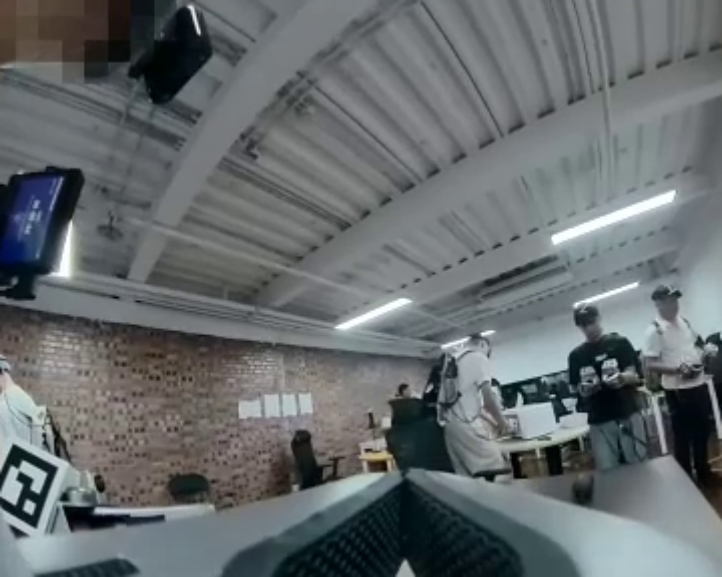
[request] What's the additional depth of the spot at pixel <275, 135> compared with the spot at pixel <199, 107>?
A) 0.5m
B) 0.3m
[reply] B
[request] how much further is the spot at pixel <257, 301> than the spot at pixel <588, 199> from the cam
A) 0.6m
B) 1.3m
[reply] B
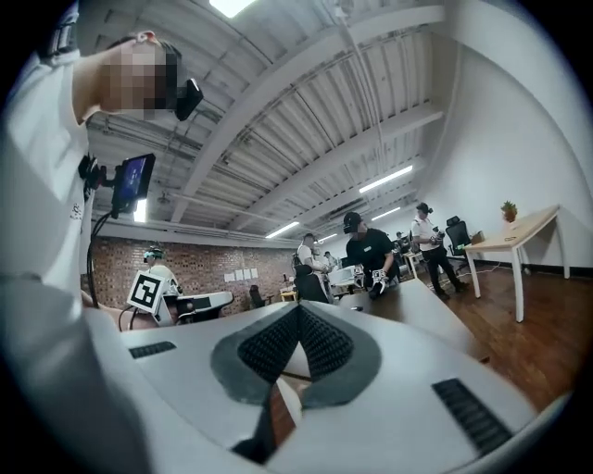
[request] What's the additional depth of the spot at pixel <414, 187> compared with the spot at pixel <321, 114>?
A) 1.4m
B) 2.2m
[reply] B
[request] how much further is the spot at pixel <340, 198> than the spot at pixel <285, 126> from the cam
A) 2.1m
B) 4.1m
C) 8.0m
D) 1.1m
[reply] A
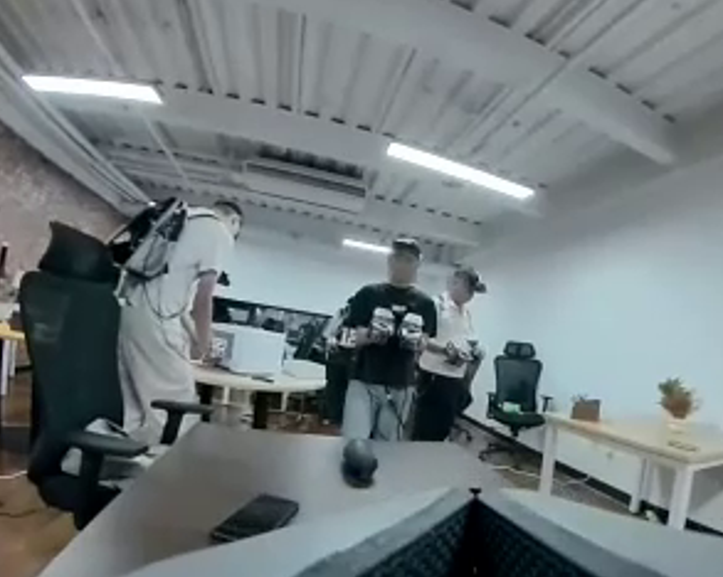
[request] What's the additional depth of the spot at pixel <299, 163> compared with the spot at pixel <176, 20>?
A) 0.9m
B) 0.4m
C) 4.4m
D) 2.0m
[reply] D
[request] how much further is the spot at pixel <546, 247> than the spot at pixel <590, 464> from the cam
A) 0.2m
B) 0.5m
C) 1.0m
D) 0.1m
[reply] C
